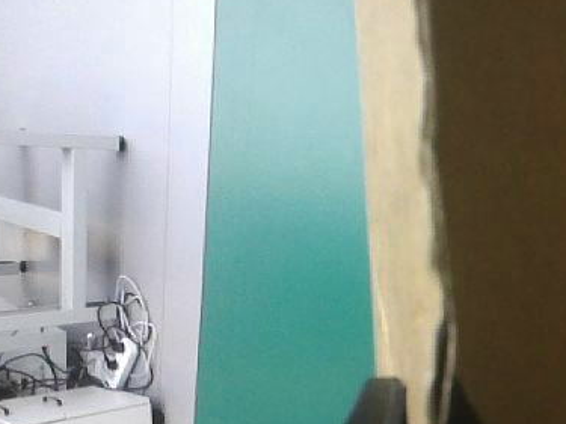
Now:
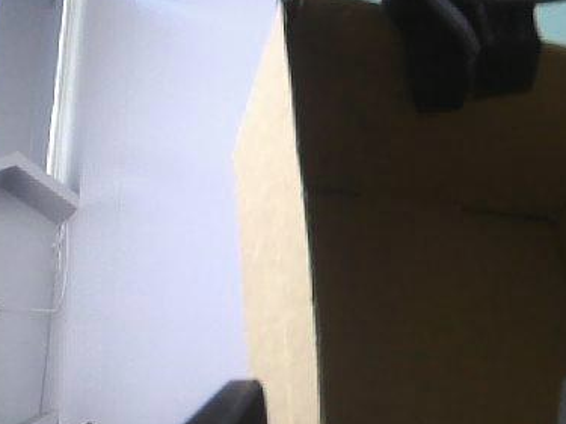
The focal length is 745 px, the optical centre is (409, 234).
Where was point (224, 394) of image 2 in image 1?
on the gripper
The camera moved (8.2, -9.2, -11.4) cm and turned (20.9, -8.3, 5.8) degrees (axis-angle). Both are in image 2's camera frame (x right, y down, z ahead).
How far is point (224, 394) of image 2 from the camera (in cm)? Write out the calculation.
In image 1: it moves with the camera, so can't triangulate
Depth ≈ 10.9 cm
